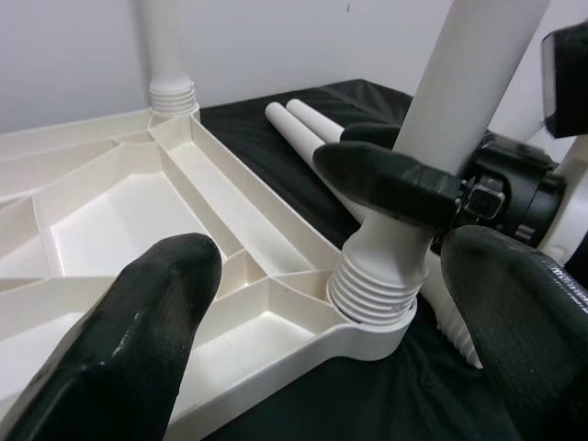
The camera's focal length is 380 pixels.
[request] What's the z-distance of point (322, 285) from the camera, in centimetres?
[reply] 27.4 centimetres
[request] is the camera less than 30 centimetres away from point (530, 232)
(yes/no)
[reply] Yes
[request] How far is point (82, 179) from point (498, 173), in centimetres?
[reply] 32.9 centimetres
